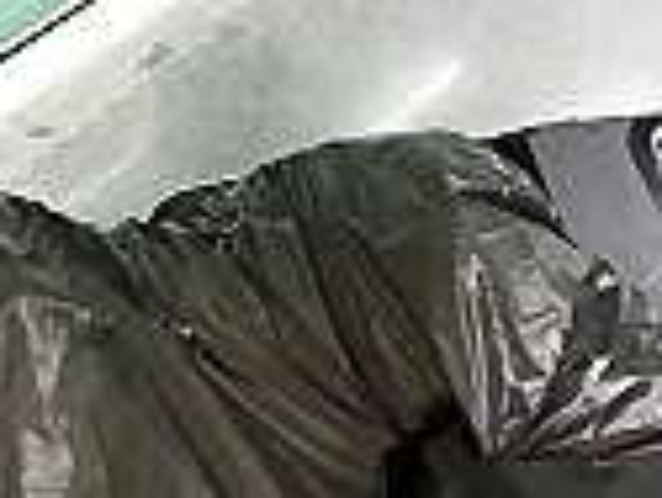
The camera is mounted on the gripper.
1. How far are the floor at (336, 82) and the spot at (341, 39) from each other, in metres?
0.081 metres.
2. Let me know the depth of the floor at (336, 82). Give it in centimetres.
82.2 centimetres.
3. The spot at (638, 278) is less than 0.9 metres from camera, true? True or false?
True.
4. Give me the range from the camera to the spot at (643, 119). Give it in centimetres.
56.7 centimetres.
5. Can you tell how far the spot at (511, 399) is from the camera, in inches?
4.8 inches.
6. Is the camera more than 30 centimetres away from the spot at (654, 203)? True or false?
True.
